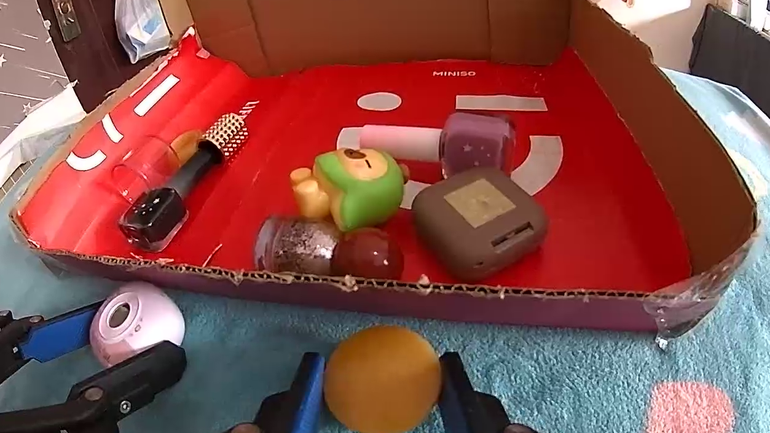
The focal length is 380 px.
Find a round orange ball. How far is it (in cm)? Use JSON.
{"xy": [383, 379], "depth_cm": 11.0}
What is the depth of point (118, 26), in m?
0.68
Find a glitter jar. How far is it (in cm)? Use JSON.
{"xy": [296, 245], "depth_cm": 14.0}
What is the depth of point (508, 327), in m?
0.14
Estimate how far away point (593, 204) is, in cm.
16.0
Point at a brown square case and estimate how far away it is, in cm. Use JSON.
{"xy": [481, 221], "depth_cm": 14.3}
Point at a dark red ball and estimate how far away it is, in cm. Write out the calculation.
Pixel: (370, 253)
Endpoints: (334, 250), (402, 255)
Size in pixels = √((402 - 334)² + (255 - 250)²) = 68 px
True size ≈ 2.6 cm
Distance = focal length · true size / size in pixels = 380 · 2.6 / 68 = 14.5 cm
